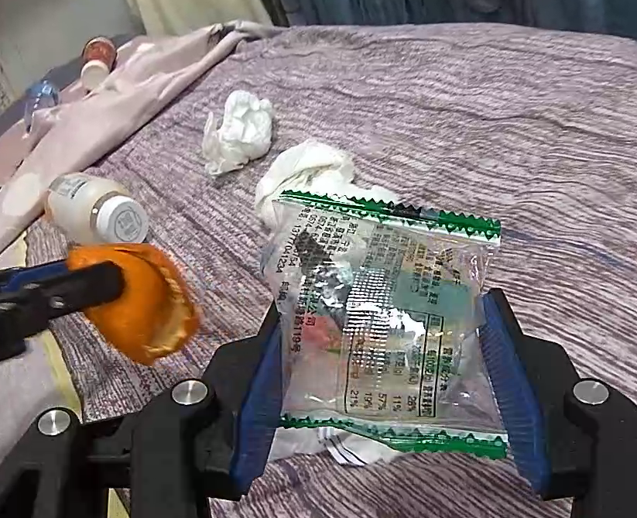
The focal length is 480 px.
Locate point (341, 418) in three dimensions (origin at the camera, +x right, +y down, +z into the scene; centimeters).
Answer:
(0.5, 3.9, 11.1)

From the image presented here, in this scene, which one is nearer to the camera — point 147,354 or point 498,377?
point 498,377

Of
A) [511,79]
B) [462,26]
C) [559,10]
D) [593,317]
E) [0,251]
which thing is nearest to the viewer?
[593,317]

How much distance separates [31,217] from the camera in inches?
21.94

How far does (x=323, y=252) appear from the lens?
4.80 inches

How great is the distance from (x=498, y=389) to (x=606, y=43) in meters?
0.323

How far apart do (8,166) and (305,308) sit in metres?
0.934

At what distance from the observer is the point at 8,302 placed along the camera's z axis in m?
0.161

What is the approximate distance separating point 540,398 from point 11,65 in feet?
8.261

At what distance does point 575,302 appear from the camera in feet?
0.579

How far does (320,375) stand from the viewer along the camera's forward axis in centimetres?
11.4

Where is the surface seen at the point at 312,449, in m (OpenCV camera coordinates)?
(-0.005, 0.091, 0.216)

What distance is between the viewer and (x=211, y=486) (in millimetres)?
73

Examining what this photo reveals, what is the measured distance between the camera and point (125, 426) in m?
0.084

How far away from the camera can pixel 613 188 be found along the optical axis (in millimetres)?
199

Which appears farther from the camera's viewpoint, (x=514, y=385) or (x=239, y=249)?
(x=239, y=249)

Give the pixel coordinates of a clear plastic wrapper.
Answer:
(391,259)
